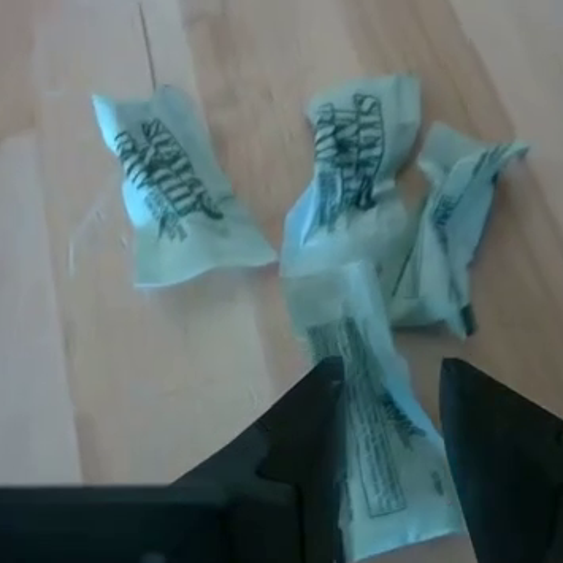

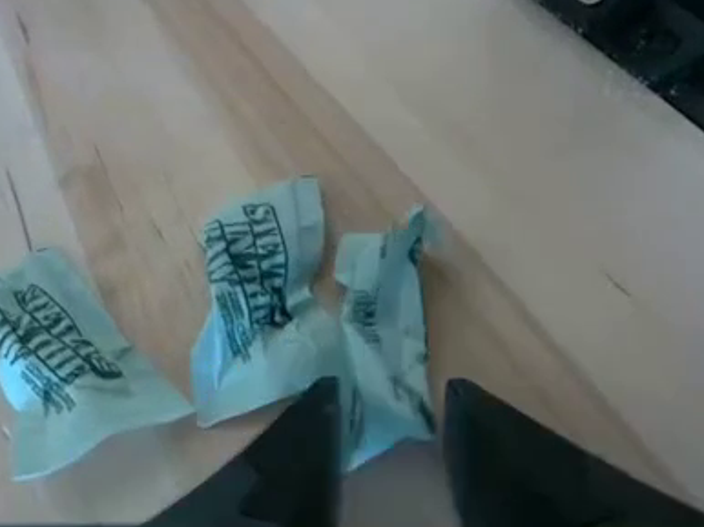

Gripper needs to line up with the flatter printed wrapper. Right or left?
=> Left.
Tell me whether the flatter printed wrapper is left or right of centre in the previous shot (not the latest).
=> Left.
